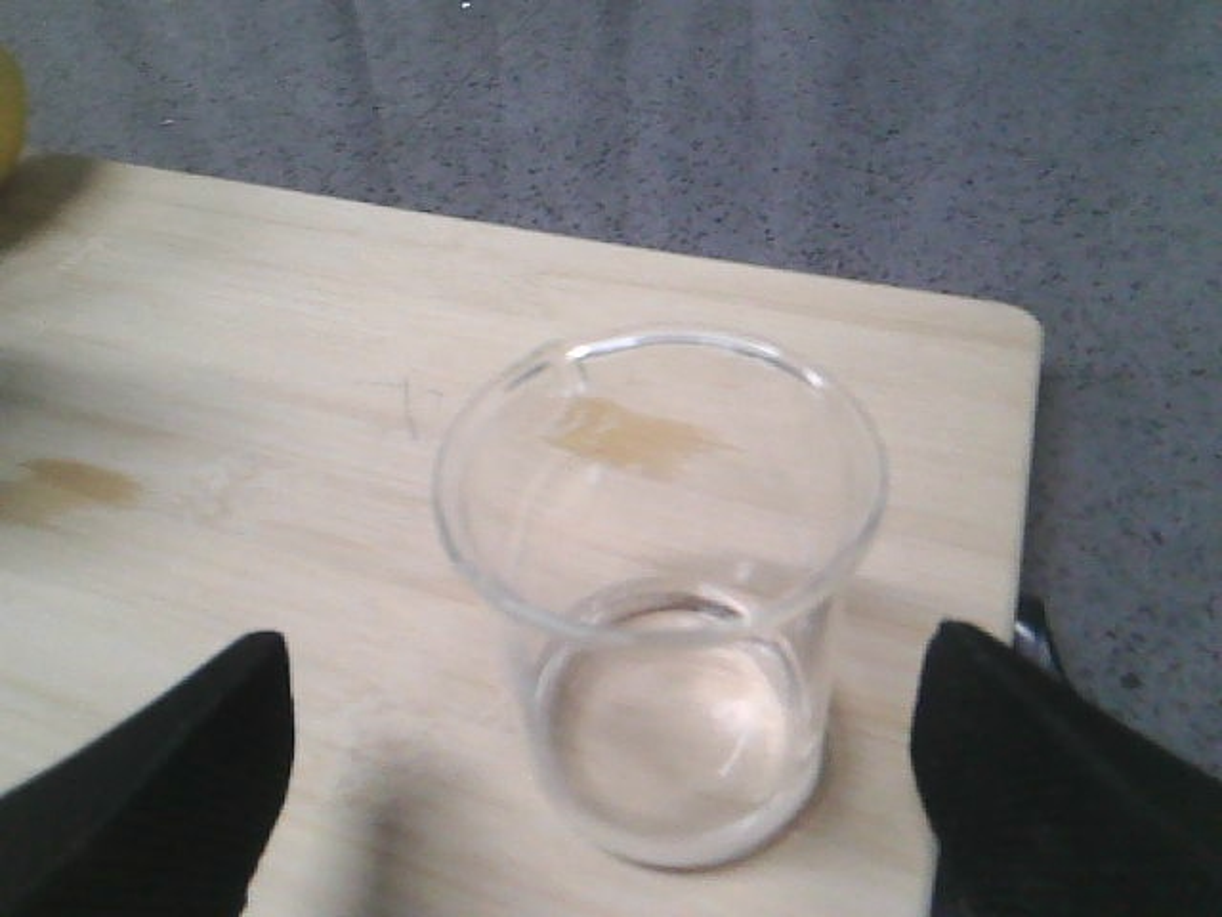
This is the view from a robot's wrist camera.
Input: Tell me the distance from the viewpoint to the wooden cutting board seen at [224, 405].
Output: around 8.1 in
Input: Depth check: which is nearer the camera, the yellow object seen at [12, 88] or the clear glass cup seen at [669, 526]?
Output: the clear glass cup
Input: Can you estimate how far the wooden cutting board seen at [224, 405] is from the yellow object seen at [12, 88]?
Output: around 5.1 in
